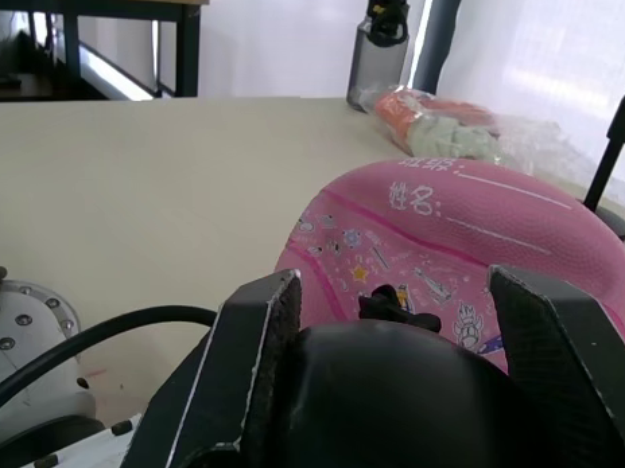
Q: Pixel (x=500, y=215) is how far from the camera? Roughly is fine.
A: 0.25 metres
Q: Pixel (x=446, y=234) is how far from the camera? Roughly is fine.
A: 0.26 metres
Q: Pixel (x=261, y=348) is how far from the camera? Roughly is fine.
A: 0.07 metres
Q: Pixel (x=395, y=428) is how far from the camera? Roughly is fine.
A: 0.06 metres
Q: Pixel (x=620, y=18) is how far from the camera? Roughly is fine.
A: 0.79 metres
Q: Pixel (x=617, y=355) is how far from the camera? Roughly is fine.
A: 0.06 metres
